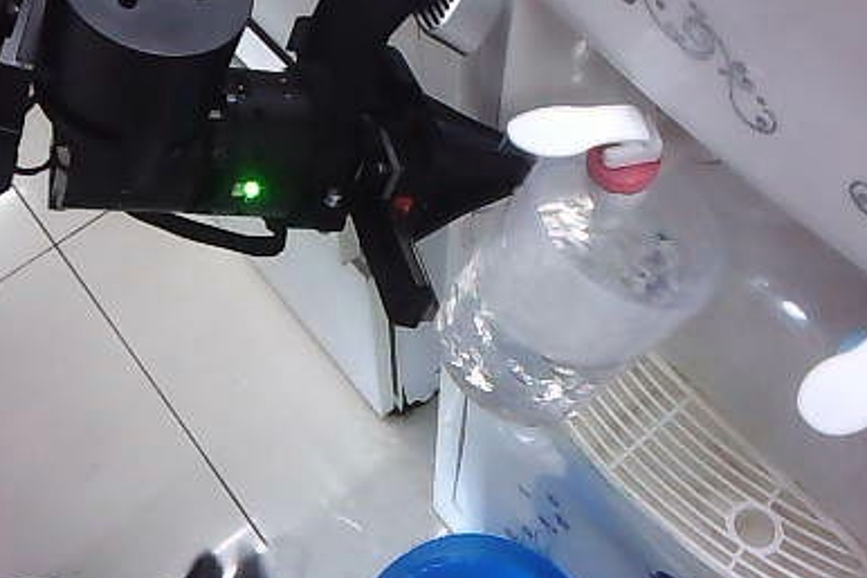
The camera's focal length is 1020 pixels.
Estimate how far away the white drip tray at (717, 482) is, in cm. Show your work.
Actual size: about 5.7 cm
Opposite edges: (687, 552), (769, 465)
Apparent size = sqrt((769 - 687)^2 + (552 - 465)^2) = 120 px
Depth = focal length * actual size / apparent size = 1020 * 5.7 / 120 = 48.5 cm
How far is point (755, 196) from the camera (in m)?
0.359
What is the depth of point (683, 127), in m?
0.327
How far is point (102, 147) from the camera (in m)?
0.330
